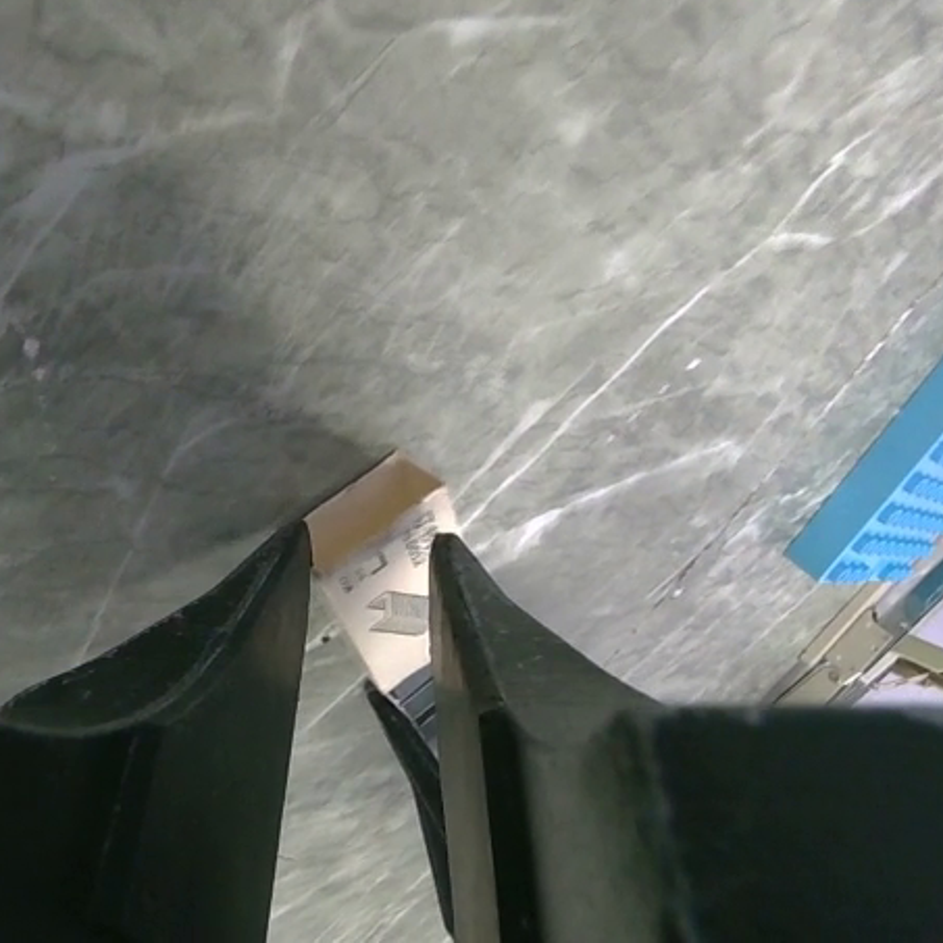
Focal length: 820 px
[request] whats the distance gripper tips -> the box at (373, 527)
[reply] 0.5 centimetres
